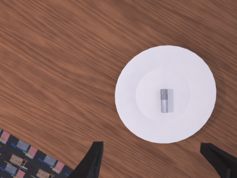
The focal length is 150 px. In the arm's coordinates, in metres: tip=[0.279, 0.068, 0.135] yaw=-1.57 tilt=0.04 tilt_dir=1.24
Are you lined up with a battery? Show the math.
Battery: at (164, 101)
Spot straight below the gripper: (135, 96)
Error right in the image ≈ 0.059 m
Error up in the image ≈ -0.006 m
Image right, in the arm's axes = (cos(yaw), sin(yaw)) = (cos(-1.57), sin(-1.57)) = (0.001, -1.000)
Image up, in the arm's axes = (-sin(yaw), cos(yaw)) = (1.000, 0.001)
Move = error right × image right + error up × image up = 0.059 × (0.001, -1.000) + (-0.006) × (1.000, 0.001) = (-0.006, -0.059) m
Goal = tip + move = (0.279, 0.068) + (-0.006, -0.059) = (0.273, 0.009) m
Length of the move = √((-0.006)² + (-0.059)²) = 0.059 m
Lined up (within 0.02 m)? 0.059 ≥ 0.02, so no
